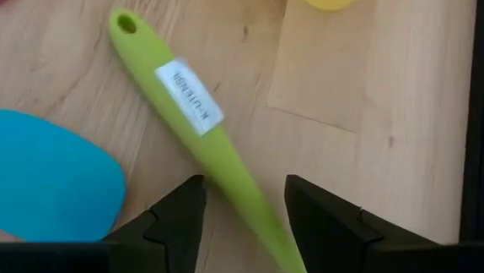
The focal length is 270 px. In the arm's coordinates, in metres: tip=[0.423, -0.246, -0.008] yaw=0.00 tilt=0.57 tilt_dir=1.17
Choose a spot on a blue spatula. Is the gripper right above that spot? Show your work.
Blue spatula: pixel (25, 176)
Where the gripper would land: (242, 184)
Error right in the picture ≈ -0.073 m
Error up in the picture ≈ 0.002 m
Picture right, in the arm's axes = (cos(yaw), sin(yaw)) = (cos(0.00), sin(0.00)) = (1.000, 0.000)
Picture up, in the arm's axes = (-sin(yaw), cos(yaw)) = (0.000, 1.000)
Move = error right × picture right + error up × picture up = -0.073 × (1.000, 0.000) + 0.002 × (0.000, 1.000) = (-0.073, 0.002) m
Goal = tip + move = (0.423, -0.246) + (-0.073, 0.002) = (0.350, -0.244) m
Distance to move = √((-0.073)² + 0.002²) = 0.073 m
Lined up (within 0.02 m)? 0.073 ≥ 0.02, so no
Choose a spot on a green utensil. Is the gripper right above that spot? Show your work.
Green utensil: pixel (198, 128)
Where the gripper would land: (242, 184)
Error right in the picture ≈ -0.021 m
Error up in the picture ≈ 0.018 m
Picture right, in the arm's axes = (cos(yaw), sin(yaw)) = (cos(0.00), sin(0.00)) = (1.000, 0.000)
Picture up, in the arm's axes = (-sin(yaw), cos(yaw)) = (0.000, 1.000)
Move = error right × picture right + error up × picture up = -0.021 × (1.000, 0.000) + 0.018 × (0.000, 1.000) = (-0.021, 0.018) m
Goal = tip + move = (0.423, -0.246) + (-0.021, 0.018) = (0.402, -0.228) m
Distance to move = √((-0.021)² + 0.018²) = 0.028 m
Lined up (within 0.02 m)? 0.028 ≥ 0.02, so no
